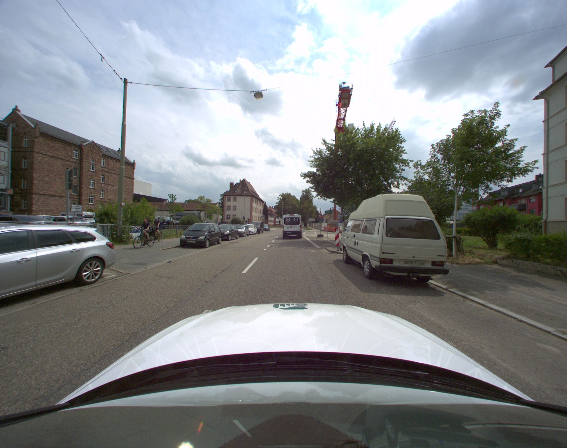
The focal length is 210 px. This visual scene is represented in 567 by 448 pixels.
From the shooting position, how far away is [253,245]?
15353 mm

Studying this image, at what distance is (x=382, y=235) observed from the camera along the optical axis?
551cm

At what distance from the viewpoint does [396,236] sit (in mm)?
4823

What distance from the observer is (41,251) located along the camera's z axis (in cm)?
433

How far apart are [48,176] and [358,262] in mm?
60897

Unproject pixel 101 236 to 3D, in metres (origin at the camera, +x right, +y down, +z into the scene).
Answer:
(-5.19, 0.37, 5.93)

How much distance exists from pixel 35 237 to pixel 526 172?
14.0m

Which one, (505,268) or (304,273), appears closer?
(304,273)

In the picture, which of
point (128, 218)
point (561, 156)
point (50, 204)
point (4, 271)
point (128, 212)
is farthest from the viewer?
point (50, 204)

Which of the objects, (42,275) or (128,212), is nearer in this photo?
(42,275)

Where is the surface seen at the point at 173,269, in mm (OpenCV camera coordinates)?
(-3887, 1593, 7260)

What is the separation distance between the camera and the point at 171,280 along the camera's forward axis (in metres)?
5.92

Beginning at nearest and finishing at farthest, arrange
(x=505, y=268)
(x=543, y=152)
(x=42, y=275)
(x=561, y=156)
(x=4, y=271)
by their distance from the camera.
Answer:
(x=4, y=271), (x=42, y=275), (x=505, y=268), (x=561, y=156), (x=543, y=152)

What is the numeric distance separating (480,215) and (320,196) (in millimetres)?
12197

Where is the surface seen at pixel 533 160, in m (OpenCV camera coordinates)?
(8.18, -2.05, 7.06)

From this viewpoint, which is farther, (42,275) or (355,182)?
(355,182)

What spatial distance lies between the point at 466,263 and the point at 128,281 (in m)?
11.7

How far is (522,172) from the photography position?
292 inches

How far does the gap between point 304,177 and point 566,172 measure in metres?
21.1

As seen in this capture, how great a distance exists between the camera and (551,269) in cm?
660

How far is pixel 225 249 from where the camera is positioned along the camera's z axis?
41.4 feet

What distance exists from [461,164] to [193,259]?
37.3 ft

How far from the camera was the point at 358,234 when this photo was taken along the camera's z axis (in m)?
7.05
